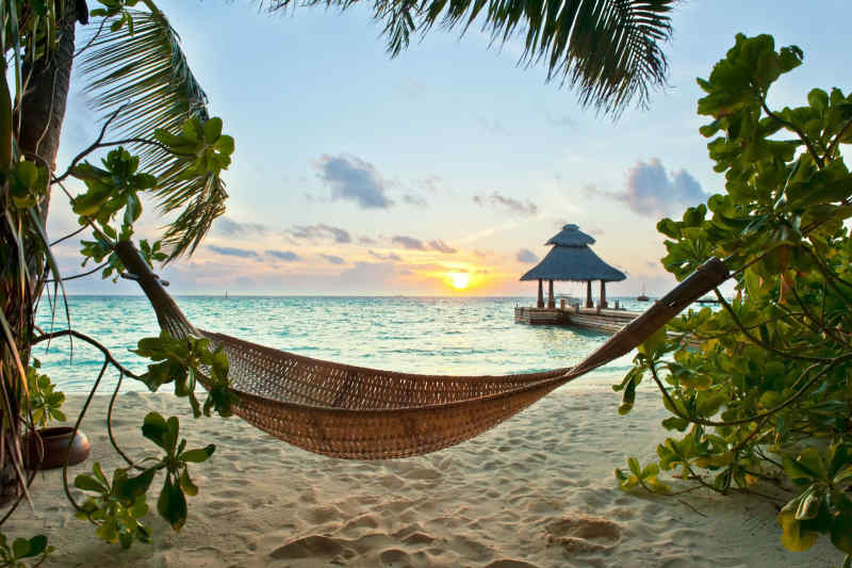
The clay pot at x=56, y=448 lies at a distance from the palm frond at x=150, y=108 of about 2.44 m.
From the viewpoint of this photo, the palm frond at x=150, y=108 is 4.13 m away.
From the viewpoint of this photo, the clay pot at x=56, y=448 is 2.92 m away.
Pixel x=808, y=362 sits 2.08 m from the camera.
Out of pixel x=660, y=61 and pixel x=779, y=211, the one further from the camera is pixel x=660, y=61.
